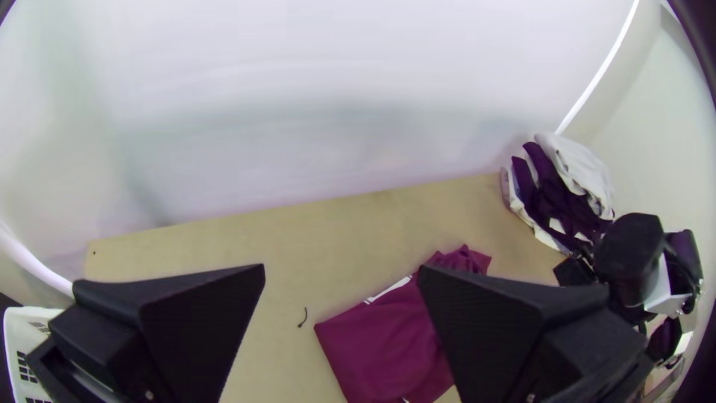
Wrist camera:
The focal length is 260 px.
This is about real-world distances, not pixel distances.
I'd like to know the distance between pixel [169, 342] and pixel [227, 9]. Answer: It's about 32.8 cm.
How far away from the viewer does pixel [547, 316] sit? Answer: Pixel [547, 316] sits about 3.7 cm away.
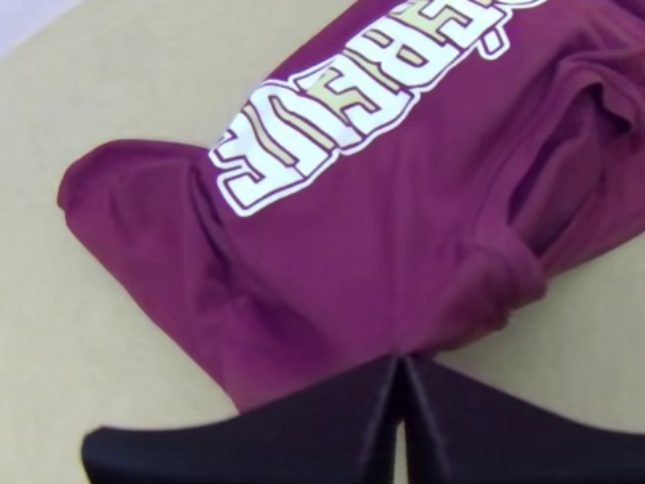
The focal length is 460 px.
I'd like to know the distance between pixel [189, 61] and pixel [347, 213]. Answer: It's about 19.5 cm.
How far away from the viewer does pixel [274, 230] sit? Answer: Pixel [274, 230] sits about 22.3 cm away.
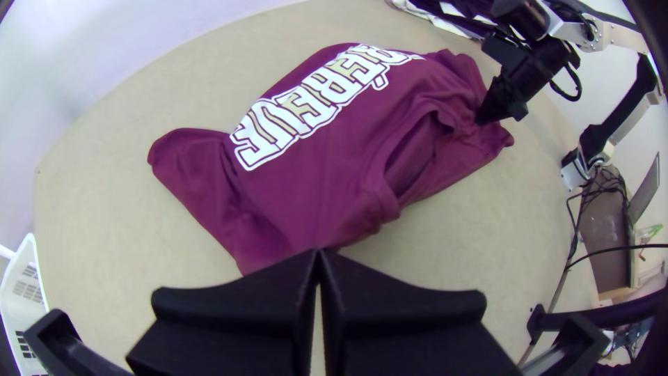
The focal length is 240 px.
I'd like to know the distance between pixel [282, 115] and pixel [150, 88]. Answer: It's about 26.0 cm.
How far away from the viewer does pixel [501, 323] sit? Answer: Pixel [501, 323] sits about 20.4 cm away.
